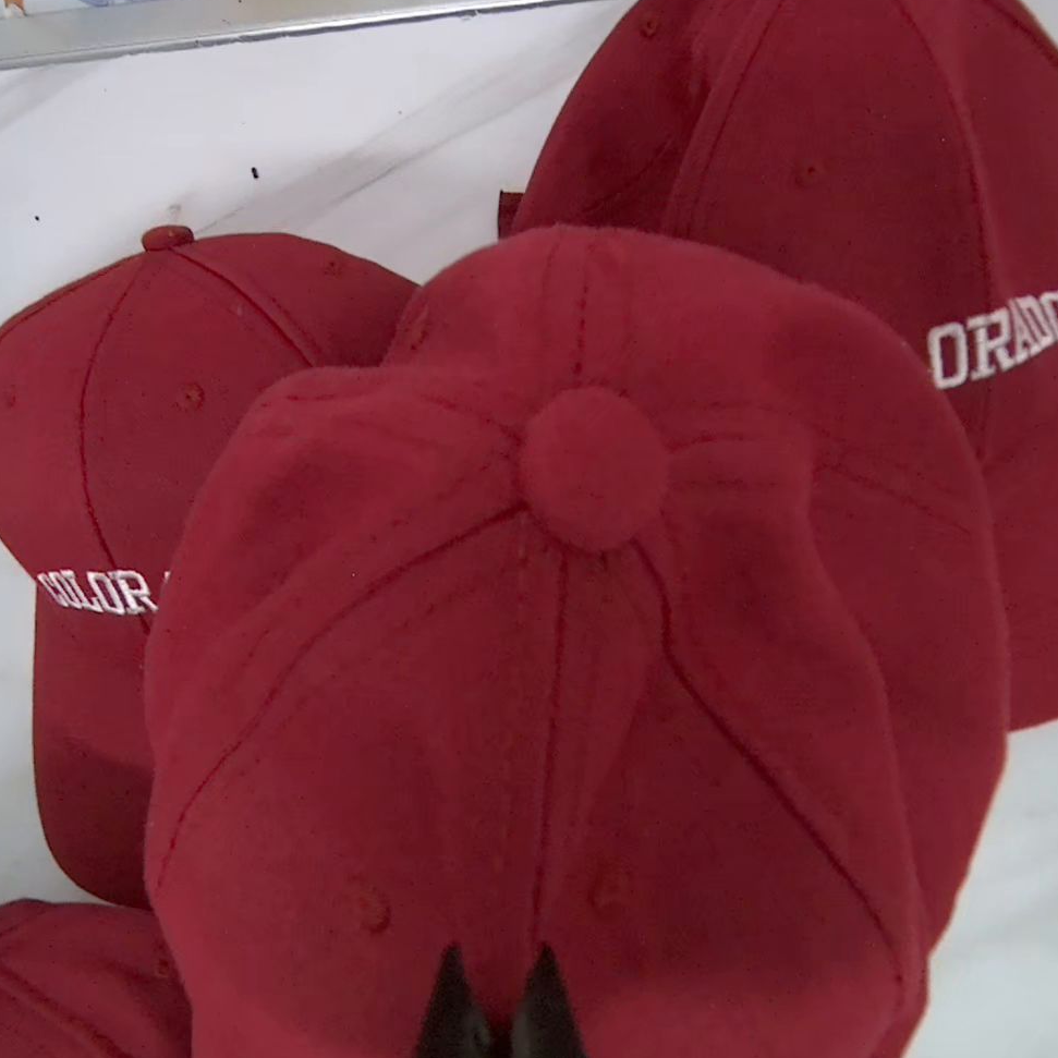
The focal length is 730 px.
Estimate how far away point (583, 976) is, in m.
0.084
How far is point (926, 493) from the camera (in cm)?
10.9
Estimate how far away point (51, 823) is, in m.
0.283
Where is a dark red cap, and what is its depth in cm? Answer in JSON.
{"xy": [578, 645], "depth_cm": 8.7}
